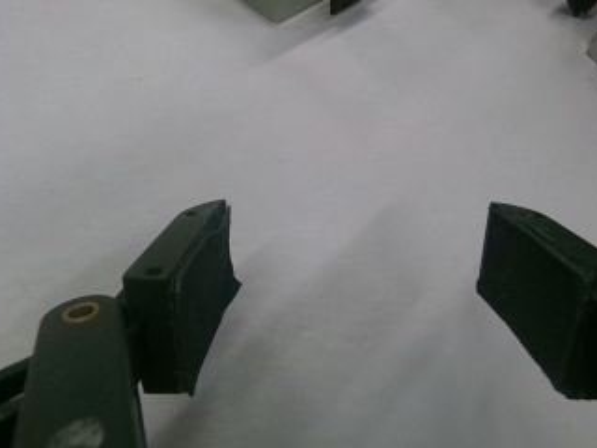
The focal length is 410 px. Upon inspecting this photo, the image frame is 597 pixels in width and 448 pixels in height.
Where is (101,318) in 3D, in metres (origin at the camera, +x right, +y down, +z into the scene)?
(-0.031, 0.015, 0.066)

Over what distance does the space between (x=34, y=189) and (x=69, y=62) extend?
54 millimetres

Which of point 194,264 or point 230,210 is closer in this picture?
point 194,264

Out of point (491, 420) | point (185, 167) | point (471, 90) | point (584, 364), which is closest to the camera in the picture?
point (584, 364)

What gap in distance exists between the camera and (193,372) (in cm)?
7.3

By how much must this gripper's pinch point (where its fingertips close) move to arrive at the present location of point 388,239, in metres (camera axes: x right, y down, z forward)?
(0.015, 0.003, 0.022)

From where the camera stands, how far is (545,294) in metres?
0.072

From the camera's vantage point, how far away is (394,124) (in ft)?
0.513

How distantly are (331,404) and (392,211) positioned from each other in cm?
6.5

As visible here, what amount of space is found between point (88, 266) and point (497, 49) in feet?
0.636

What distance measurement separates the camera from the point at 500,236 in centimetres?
8.7

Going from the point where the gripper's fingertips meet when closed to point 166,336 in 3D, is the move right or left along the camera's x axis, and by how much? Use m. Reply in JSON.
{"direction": "left", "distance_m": 0.036}

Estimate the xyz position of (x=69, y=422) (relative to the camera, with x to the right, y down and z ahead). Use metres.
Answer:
(-0.026, 0.022, 0.046)

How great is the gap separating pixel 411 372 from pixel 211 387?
0.055m

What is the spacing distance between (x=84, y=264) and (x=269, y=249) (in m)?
0.053

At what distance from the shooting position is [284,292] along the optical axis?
0.120m

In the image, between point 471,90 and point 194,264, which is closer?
point 194,264

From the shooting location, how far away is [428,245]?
0.134 metres

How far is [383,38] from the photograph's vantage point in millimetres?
179

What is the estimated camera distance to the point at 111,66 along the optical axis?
0.152 metres

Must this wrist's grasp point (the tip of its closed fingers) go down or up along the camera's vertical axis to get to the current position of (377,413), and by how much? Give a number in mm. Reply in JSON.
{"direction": "down", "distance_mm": 49}

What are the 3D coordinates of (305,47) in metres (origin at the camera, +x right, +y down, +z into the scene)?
(0.003, -0.074, 0.170)

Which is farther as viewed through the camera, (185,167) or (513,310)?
(185,167)

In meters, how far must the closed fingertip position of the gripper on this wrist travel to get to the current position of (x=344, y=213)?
0.025

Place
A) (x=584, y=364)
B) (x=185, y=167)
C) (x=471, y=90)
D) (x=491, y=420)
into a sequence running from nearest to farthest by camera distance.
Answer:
(x=584, y=364)
(x=491, y=420)
(x=185, y=167)
(x=471, y=90)

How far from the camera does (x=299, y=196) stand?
13.6 cm

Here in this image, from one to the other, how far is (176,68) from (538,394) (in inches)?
6.49
